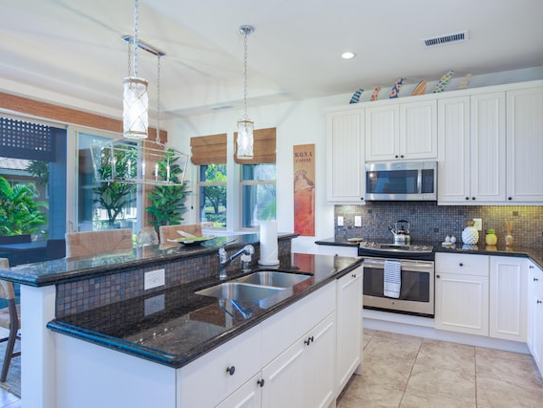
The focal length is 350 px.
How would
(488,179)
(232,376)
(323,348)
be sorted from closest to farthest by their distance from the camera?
1. (232,376)
2. (323,348)
3. (488,179)

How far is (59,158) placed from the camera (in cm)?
452

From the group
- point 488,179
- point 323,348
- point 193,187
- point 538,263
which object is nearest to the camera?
point 323,348

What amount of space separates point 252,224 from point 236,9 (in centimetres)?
330

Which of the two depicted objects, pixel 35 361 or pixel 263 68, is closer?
pixel 35 361

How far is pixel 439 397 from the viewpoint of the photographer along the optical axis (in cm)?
254

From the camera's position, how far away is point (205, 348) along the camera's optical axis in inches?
44.8

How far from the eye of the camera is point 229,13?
2529mm

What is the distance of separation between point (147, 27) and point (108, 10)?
36 cm

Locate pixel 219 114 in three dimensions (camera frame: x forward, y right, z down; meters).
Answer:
(5.43, -0.80, -1.37)

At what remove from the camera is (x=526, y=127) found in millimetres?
3334

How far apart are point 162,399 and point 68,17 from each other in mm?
3325

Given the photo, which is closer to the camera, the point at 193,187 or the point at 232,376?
the point at 232,376

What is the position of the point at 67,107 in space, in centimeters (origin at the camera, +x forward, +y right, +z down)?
(446, -256, -121)

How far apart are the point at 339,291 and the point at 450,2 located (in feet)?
6.85

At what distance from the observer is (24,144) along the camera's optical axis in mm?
4168

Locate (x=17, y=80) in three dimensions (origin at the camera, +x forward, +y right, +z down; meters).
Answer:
(3.89, -2.77, -1.35)

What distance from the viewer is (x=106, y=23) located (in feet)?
10.4

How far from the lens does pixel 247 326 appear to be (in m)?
1.36

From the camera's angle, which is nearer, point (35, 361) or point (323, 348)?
point (35, 361)

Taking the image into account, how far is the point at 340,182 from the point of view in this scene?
13.8 feet

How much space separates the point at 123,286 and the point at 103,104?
3.93 m

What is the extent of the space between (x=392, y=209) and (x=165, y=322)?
3387mm
